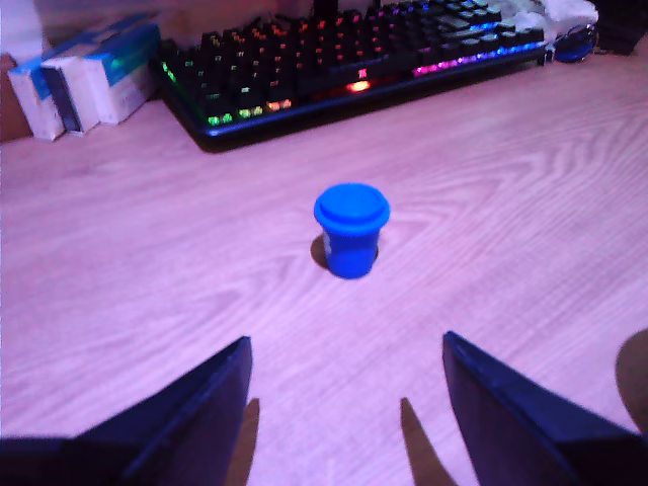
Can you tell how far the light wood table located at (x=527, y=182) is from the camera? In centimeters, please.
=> 30.7 centimeters
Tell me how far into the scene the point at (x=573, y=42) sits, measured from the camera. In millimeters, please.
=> 472 millimeters
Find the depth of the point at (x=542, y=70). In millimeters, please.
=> 462 millimeters
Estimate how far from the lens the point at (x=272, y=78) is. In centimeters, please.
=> 34.9 centimeters
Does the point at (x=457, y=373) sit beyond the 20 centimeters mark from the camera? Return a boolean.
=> False
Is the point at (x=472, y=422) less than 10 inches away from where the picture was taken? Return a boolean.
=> True
